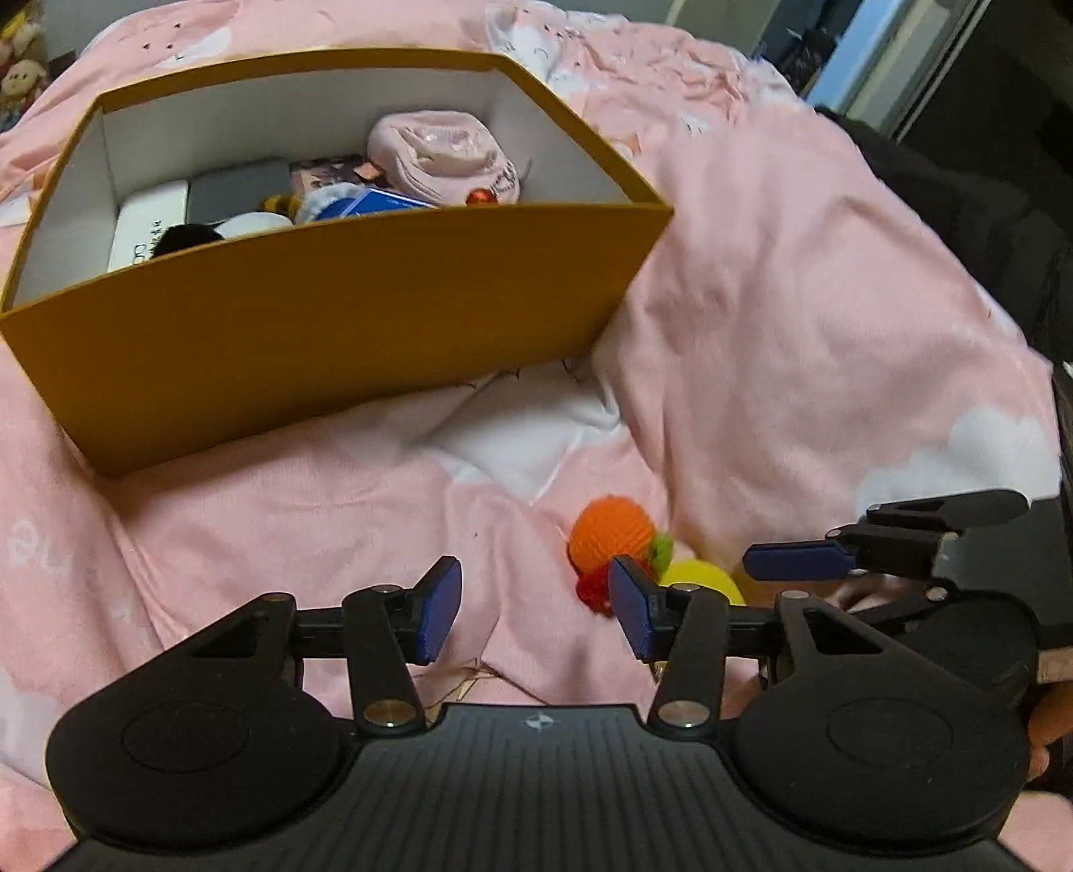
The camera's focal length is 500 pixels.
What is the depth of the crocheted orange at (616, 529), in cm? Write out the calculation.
Physical size ~ 3.9 cm
Edges: (568, 541), (652, 521)
Size in the image = sqrt((652 - 568)**2 + (541 - 521)**2) = 86 px
Distance from the camera = focal length * physical size / size in the image = 500 * 3.9 / 86 = 22.7 cm
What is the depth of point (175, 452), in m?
0.19
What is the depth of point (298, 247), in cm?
14.4
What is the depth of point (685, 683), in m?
0.07
